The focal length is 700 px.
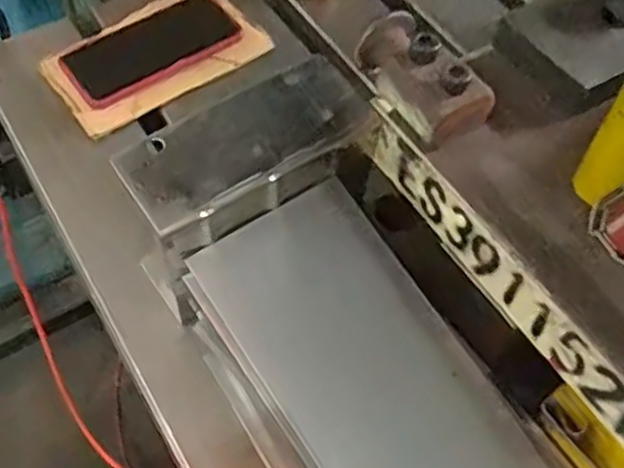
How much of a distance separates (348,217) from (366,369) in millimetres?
109

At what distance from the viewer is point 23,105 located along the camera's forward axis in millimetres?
679

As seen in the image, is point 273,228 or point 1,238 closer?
point 273,228

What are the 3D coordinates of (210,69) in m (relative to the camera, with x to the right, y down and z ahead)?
(-0.094, -0.152, 0.663)

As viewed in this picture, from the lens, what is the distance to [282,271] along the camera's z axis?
1.589 ft

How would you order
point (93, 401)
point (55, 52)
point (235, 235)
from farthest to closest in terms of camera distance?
point (93, 401) > point (55, 52) > point (235, 235)

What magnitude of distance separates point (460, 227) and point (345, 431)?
16.5 cm

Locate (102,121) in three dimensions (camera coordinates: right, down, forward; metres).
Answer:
(-0.188, -0.101, 0.629)

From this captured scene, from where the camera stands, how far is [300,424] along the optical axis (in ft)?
1.62

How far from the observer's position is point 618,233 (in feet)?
1.32

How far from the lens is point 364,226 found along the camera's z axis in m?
0.49

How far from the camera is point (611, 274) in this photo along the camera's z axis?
0.41 meters

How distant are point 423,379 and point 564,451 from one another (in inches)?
3.96

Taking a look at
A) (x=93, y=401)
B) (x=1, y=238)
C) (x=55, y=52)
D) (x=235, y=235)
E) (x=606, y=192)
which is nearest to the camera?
(x=606, y=192)

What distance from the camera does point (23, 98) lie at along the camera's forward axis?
68.0 centimetres

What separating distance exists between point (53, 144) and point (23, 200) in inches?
31.86

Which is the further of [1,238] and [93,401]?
[93,401]

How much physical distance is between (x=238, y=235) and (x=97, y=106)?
25.0cm

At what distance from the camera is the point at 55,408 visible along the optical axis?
159.1cm

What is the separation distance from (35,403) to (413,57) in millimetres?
1417

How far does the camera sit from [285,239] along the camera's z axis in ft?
1.57

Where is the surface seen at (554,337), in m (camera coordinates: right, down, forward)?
(0.138, 0.059, 0.410)

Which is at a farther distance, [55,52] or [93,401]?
[93,401]
